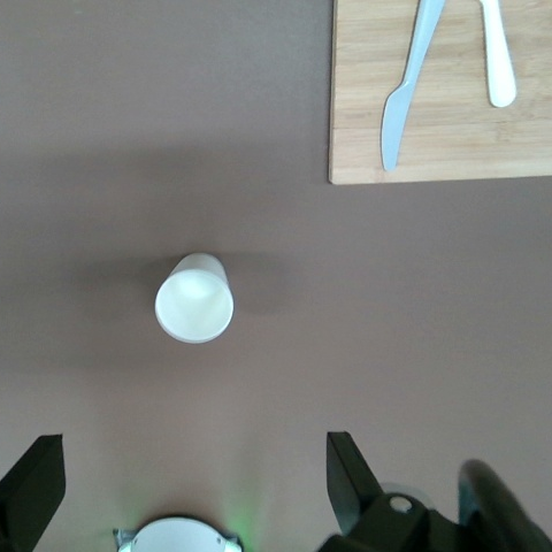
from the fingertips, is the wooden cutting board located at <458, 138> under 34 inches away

yes

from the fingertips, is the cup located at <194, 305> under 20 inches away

yes

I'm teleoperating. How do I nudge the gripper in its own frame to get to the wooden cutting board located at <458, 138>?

9.6 inches to the right, 6.5 inches up and 11.5 inches forward

